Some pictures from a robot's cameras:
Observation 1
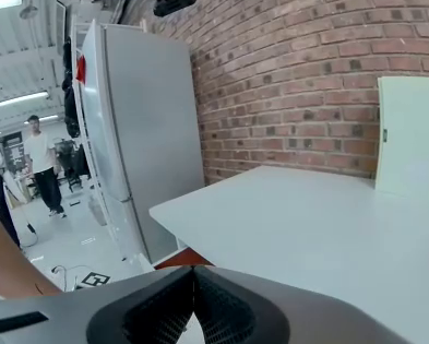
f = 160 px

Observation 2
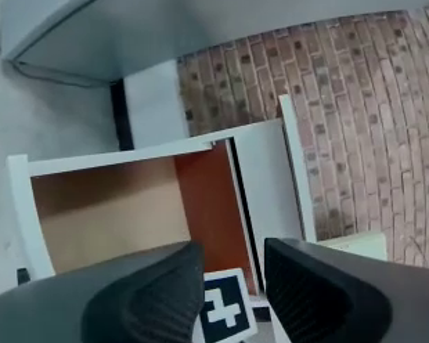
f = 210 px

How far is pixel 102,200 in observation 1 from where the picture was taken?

Around 105.9 cm.

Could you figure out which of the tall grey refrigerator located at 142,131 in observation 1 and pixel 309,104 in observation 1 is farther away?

The tall grey refrigerator located at 142,131 in observation 1.

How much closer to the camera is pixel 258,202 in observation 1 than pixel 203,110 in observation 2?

43.5 cm.

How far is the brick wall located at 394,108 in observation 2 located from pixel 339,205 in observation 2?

Around 47.3 cm.

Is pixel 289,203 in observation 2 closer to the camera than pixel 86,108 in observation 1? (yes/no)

Yes.

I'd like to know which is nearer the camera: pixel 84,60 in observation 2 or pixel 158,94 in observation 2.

Pixel 84,60 in observation 2.

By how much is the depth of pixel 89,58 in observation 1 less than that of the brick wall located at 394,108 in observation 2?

10.1 cm.

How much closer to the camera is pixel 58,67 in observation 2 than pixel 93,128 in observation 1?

14.6 cm.

